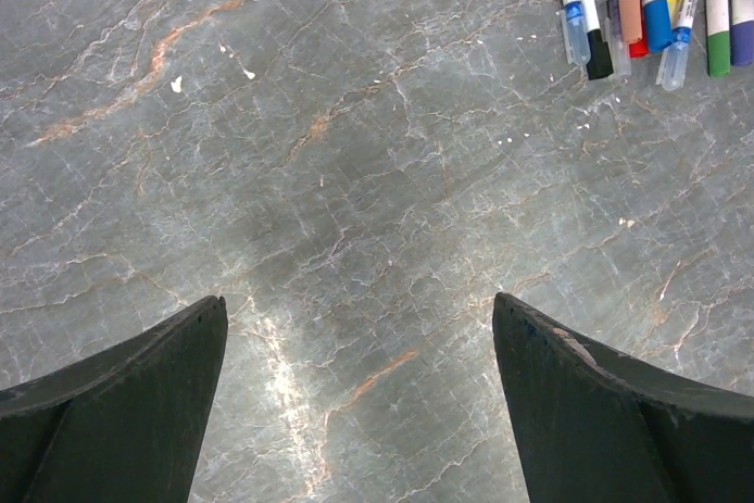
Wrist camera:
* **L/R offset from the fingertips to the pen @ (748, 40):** 11 inches to the right
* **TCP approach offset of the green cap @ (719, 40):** 10 inches
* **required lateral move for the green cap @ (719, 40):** right
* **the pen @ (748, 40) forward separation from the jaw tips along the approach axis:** 10 inches
